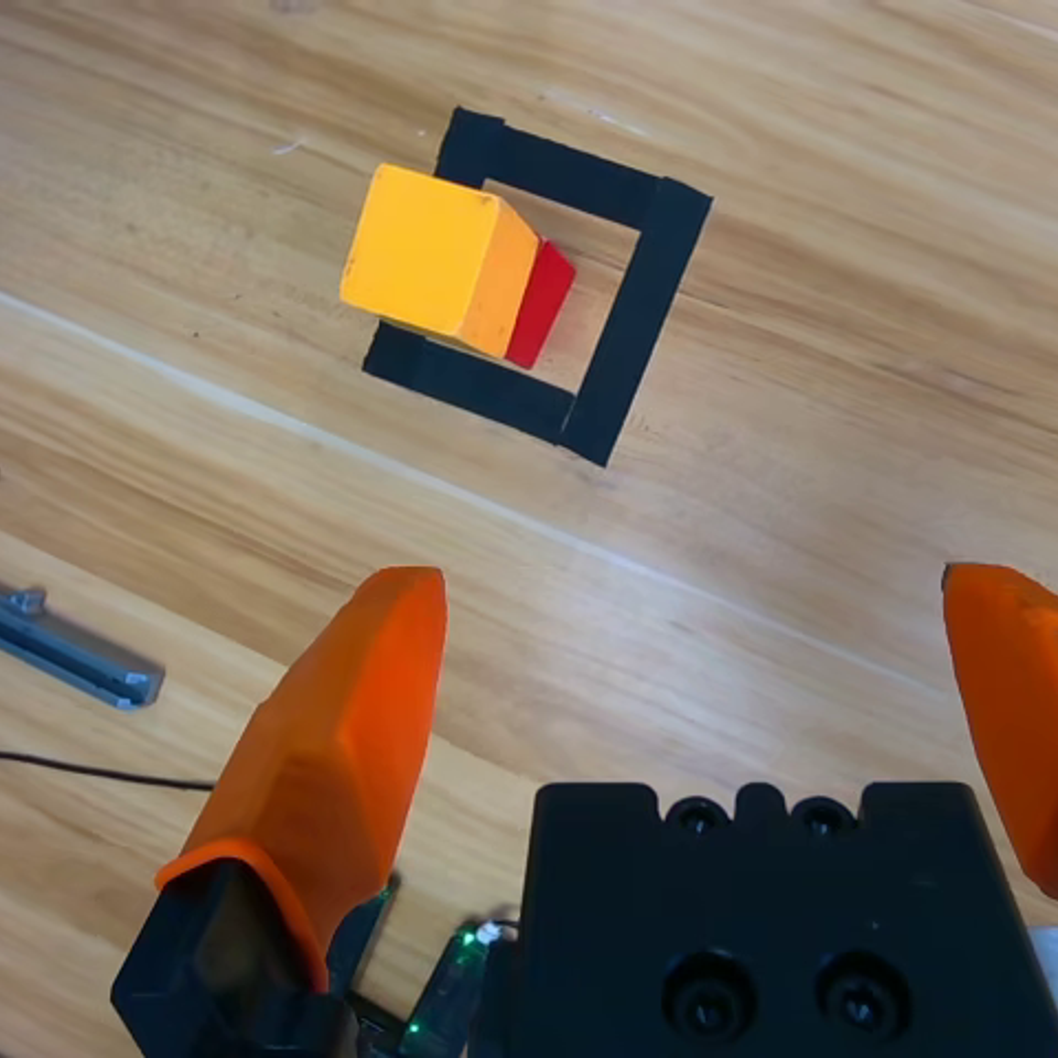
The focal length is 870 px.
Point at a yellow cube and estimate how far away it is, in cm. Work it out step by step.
Pixel: (424, 256)
Endpoints: (356, 233), (525, 286)
Size in pixels = sqrt((525 - 356)^2 + (286 - 233)^2) = 177 px
Real size ≈ 5.0 cm
Distance from the camera = focal length * real size / size in pixels = 870 * 5.0 / 177 = 24.6 cm
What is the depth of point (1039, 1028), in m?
0.062
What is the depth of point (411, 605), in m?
0.128
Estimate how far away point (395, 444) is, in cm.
32.7
